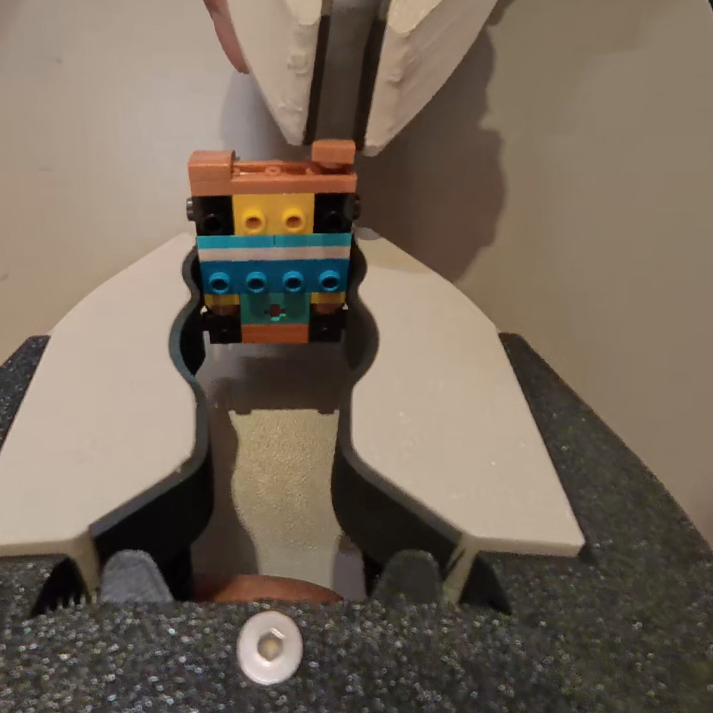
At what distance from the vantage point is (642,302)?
19.3 cm

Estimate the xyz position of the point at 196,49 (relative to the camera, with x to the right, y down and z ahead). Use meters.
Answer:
(-0.066, -0.127, 0.202)

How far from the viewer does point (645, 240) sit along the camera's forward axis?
0.659 ft

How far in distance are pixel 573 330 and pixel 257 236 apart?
11.9cm

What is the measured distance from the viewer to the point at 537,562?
6.8cm

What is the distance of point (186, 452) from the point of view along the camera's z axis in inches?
2.87

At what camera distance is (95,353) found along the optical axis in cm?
8.5

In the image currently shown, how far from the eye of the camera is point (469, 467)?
7.6cm

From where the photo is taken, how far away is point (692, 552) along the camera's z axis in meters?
0.07

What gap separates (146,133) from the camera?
18.5 cm

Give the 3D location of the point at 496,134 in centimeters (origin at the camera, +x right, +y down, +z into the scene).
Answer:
(5.2, -8.6, 20.8)

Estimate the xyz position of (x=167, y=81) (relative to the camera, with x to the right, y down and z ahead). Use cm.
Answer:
(-7.5, -11.0, 19.4)

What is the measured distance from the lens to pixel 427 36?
90mm
